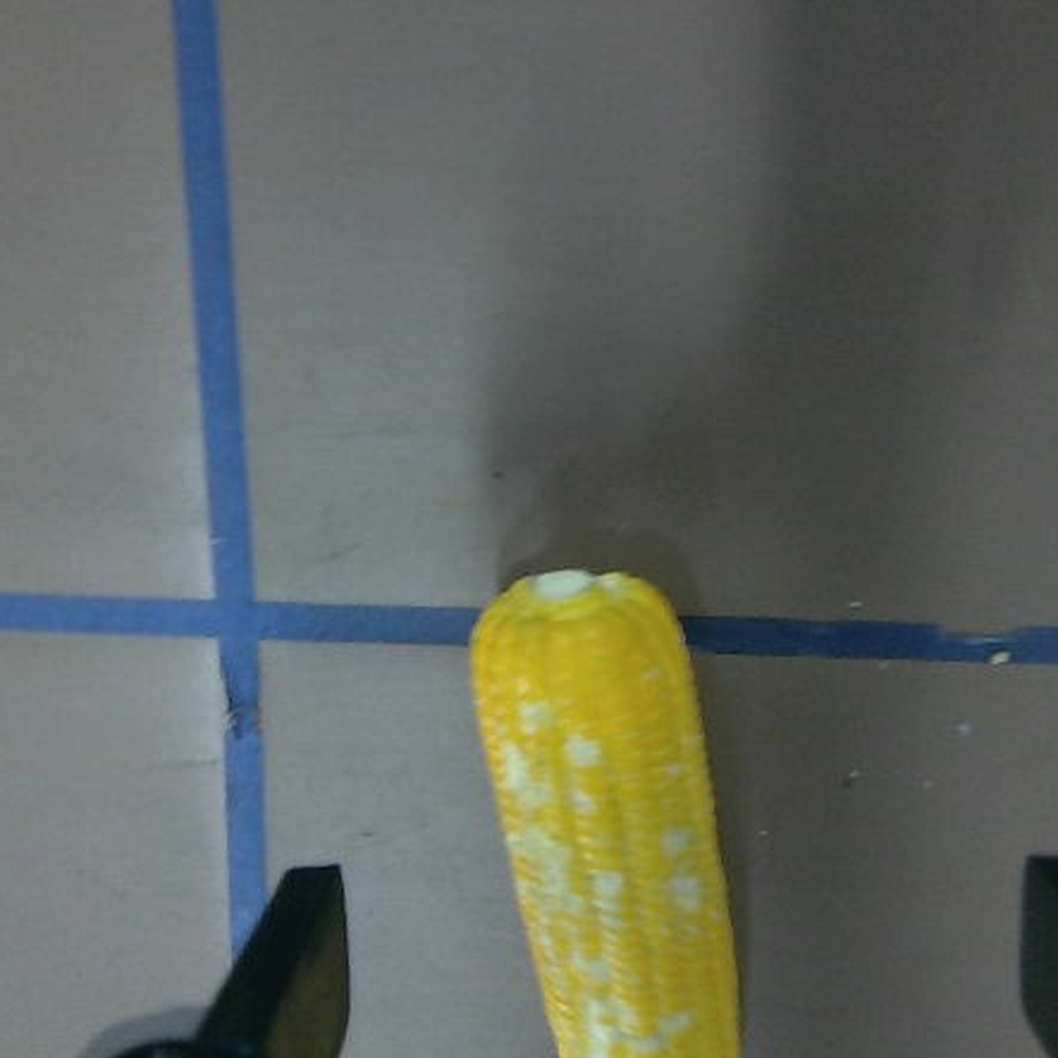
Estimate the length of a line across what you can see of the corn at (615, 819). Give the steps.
Real span ≈ 4.4 cm
Edges: (508, 838), (710, 804)
Apparent span = √((710 - 508)² + (838 - 804)²) = 205 px
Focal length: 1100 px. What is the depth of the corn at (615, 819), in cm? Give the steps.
Depth = focal length · real span / apparent span = 1100 · 4.4 / 205 = 23.6 cm
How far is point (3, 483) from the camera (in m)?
0.233
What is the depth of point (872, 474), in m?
0.235
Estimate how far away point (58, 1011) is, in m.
0.259
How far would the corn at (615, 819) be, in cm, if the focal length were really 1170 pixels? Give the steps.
Depth = focal length · real span / apparent span = 1170 · 4.4 / 205 = 25.1 cm
